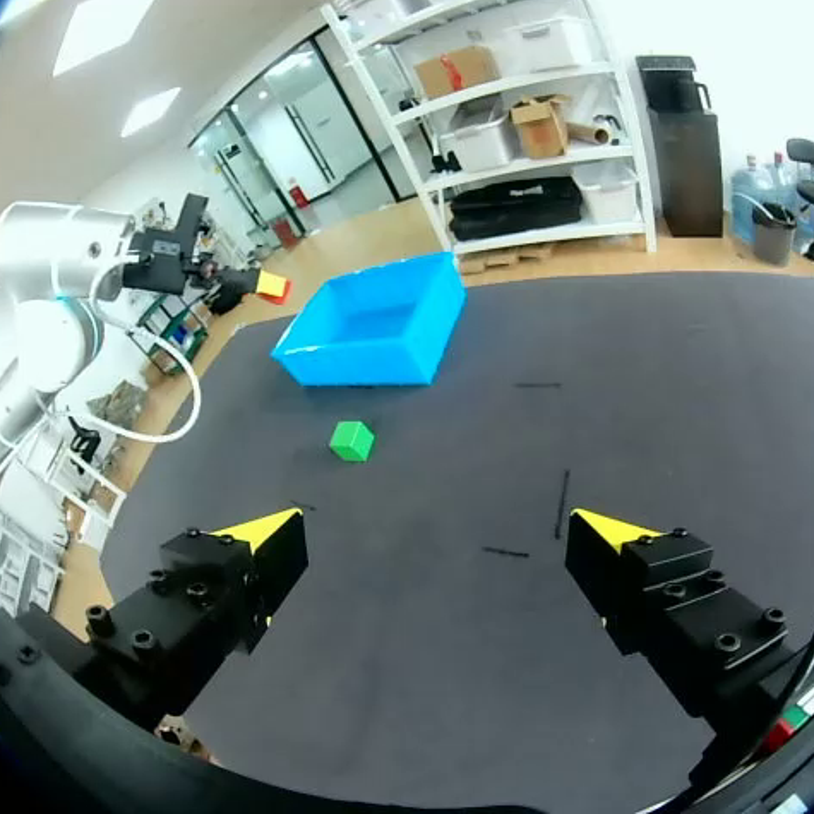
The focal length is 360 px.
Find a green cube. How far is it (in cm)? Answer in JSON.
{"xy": [353, 441], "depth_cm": 35.2}
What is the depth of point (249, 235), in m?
3.83
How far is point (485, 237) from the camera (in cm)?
184.6
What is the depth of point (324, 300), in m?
0.53
